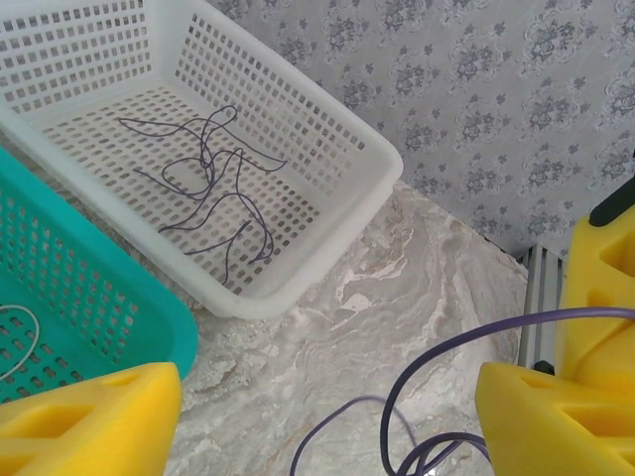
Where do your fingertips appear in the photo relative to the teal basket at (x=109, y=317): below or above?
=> In the photo, the fingertips are below the teal basket at (x=109, y=317).
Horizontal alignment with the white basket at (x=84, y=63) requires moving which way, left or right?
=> I'm going with left.
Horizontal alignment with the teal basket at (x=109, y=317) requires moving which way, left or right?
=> I'm going with left.
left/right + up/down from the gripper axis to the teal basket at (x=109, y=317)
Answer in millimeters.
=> Move the gripper 142 mm left and 84 mm down.
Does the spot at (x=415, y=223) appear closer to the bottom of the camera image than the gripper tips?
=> No.
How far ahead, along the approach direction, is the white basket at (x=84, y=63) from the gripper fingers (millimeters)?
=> About 361 mm, forward only.
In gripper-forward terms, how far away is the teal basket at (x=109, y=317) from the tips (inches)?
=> 5.3 in or so.
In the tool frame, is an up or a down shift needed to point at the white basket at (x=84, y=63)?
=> It's up.
